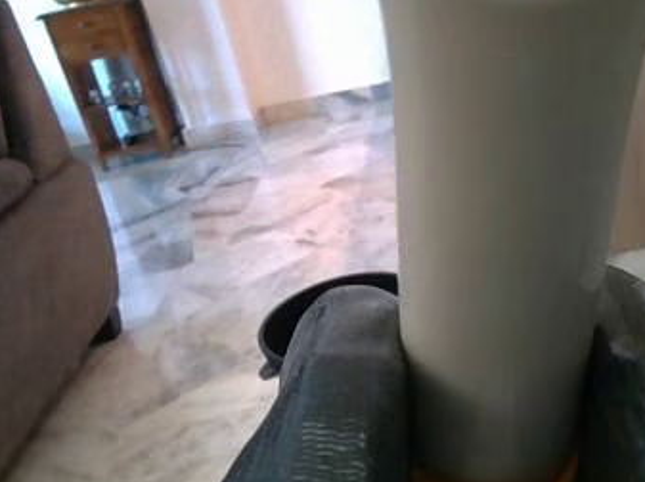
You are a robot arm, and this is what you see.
Pixel x=385, y=417 has a depth from the camera of 7.0 centimeters.
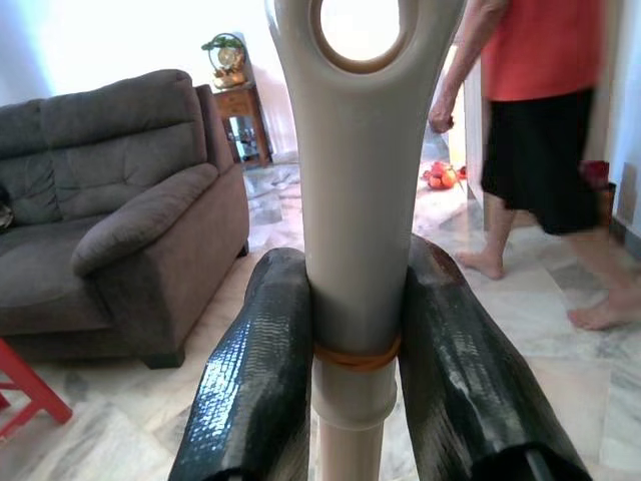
The broom handle at x=356, y=199 has a depth from the camera of 6.8 centimeters.
